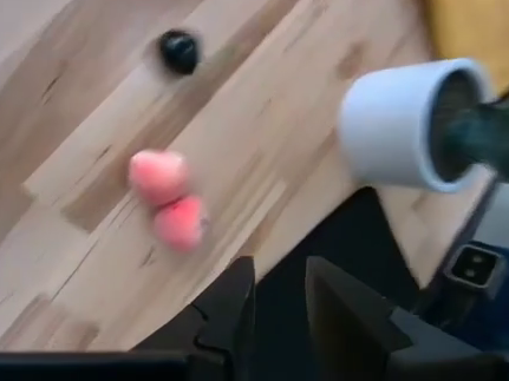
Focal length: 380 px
Operator: Is the dark ball still farther away than 100 mm along the line the tool tip is pointing? (yes/no)
Robot: yes
Operator: I'm trying to aim at the dark ball — tell me the sideways and up/down shift. Measure in mm.
Robot: 50 mm to the left and 67 mm up
